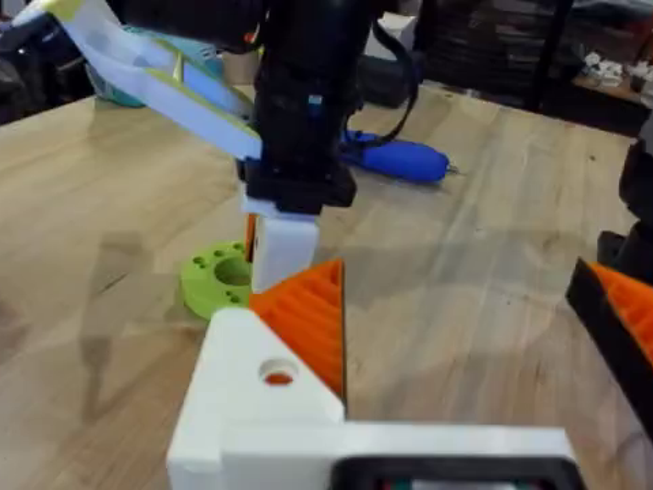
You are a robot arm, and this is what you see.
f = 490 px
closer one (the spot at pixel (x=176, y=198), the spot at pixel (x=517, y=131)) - the spot at pixel (x=176, y=198)
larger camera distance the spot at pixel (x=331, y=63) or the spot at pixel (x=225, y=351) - the spot at pixel (x=331, y=63)
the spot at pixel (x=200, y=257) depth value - 41.9 centimetres
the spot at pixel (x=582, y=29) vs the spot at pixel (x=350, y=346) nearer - the spot at pixel (x=350, y=346)
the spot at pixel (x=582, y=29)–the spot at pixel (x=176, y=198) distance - 218.5 centimetres
